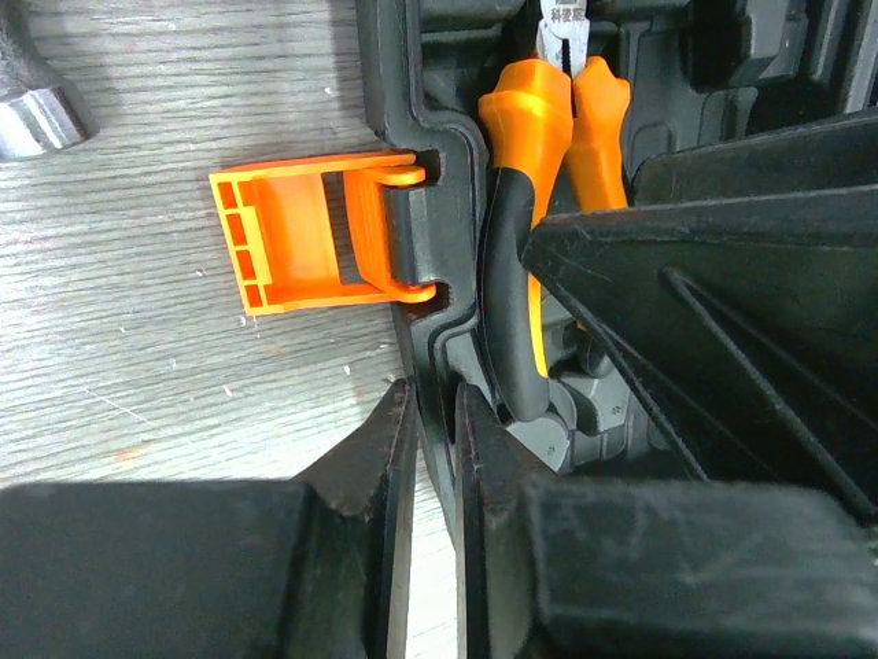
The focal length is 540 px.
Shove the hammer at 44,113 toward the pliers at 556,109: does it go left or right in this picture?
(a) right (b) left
(a)
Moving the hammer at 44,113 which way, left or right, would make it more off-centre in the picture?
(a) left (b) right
(a)
